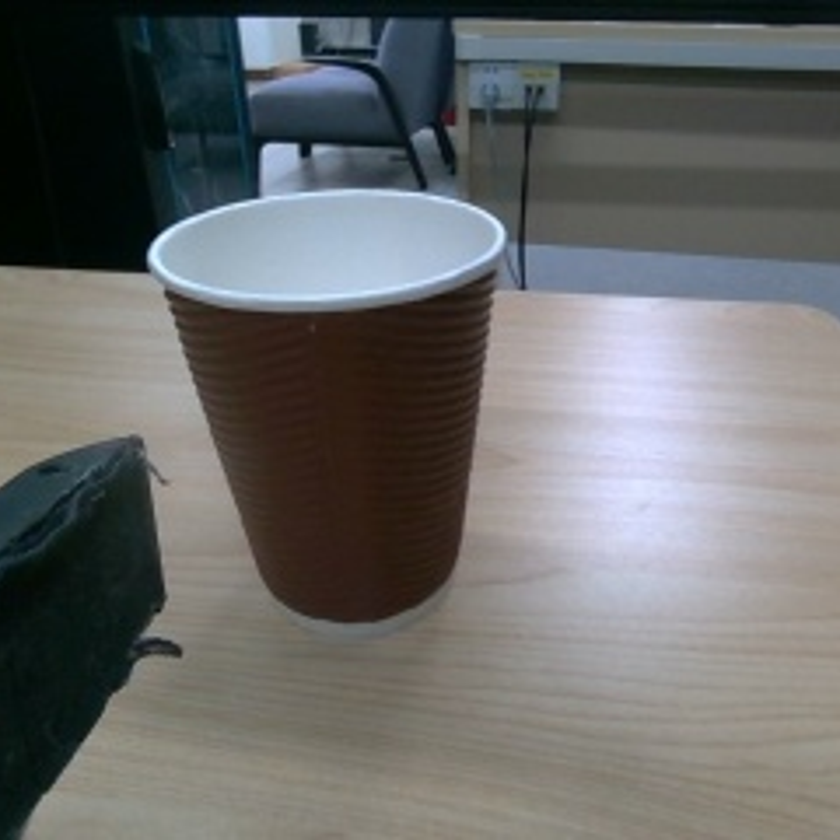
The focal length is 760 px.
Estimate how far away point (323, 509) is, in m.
0.188
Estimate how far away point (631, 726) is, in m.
0.193
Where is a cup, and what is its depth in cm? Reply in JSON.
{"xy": [362, 386], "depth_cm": 16.7}
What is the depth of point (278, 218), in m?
0.218
